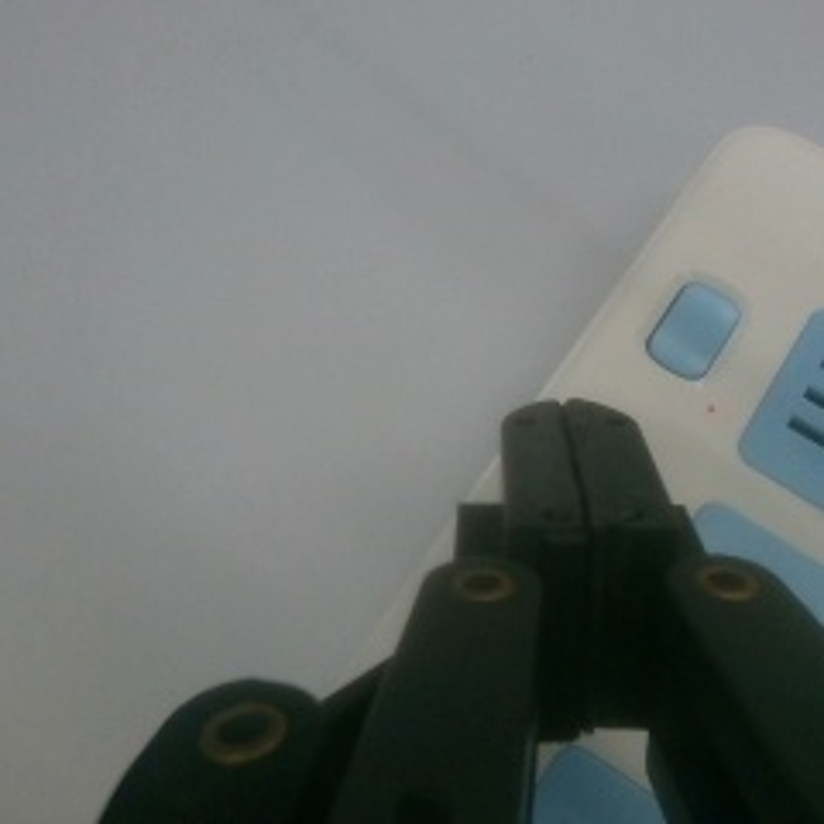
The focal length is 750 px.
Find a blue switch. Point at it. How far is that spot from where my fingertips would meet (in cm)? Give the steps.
Where the fingertips would meet: pixel (555, 455), depth ≈ 11.2 cm
Blue switch: pixel (695, 327), depth ≈ 13.0 cm
Ahead = object depth − fingertip depth = 13.0 − 11.2 = 1.8 cm
Right of the fingertips ≈ 2.6 cm
Down from the fingertips ≈ -2.1 cm
Straight-line distance = √(ahead² + right² + down²) = √(1.8² + 2.6² + (-2.1)²) = 3.8 cm
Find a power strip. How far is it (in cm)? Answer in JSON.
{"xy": [818, 427], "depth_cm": 12.3}
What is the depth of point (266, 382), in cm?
15.6
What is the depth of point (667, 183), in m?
0.178
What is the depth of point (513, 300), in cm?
16.5
